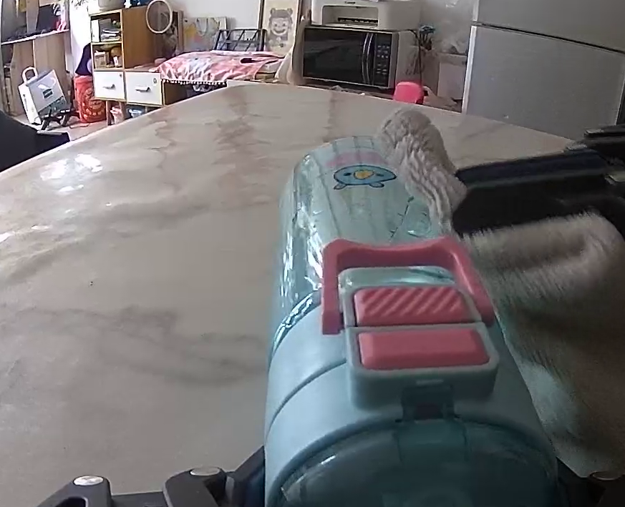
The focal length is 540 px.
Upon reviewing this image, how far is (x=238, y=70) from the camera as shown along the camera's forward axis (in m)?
2.548

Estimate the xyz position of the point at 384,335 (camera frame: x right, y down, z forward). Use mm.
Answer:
(13, 15, 99)

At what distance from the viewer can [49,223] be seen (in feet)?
1.313

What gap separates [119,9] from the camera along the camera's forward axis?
2920 mm

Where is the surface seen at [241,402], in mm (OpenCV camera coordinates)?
(-31, 61, 214)

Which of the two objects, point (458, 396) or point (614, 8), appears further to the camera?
point (614, 8)

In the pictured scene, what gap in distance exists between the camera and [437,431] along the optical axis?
0.088 m

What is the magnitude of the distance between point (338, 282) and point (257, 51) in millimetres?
2900

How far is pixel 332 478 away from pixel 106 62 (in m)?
3.582

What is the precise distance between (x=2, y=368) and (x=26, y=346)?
0.019 metres

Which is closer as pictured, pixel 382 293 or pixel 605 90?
pixel 382 293

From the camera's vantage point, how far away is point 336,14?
226.3 centimetres

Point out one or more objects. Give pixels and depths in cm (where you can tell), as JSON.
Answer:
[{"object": "teal water bottle", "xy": [383, 324]}, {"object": "beige towel", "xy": [612, 345]}, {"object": "marble worktop", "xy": [46, 288], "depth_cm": 30.8}]

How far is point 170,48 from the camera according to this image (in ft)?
10.226

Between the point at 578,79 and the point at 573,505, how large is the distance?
5.678ft

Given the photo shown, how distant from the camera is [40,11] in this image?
3633 millimetres

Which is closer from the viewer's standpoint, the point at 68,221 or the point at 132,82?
the point at 68,221

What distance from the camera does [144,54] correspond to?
3080mm
